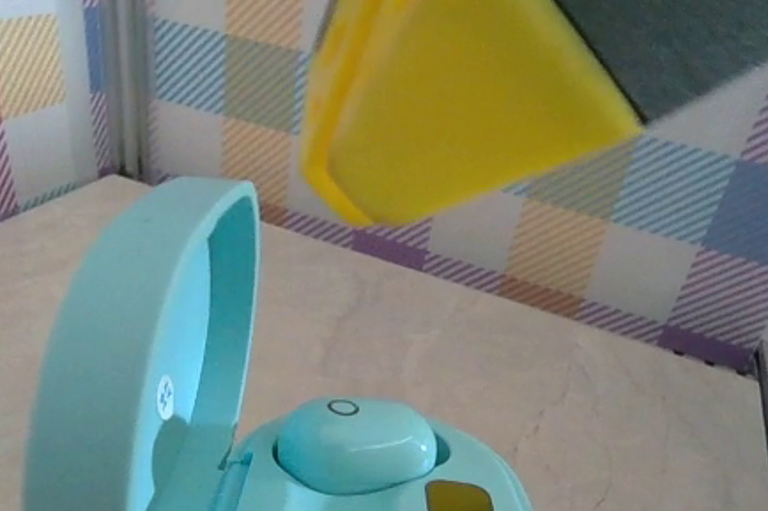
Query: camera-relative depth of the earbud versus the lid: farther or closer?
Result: farther
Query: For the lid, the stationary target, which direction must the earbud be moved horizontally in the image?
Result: left
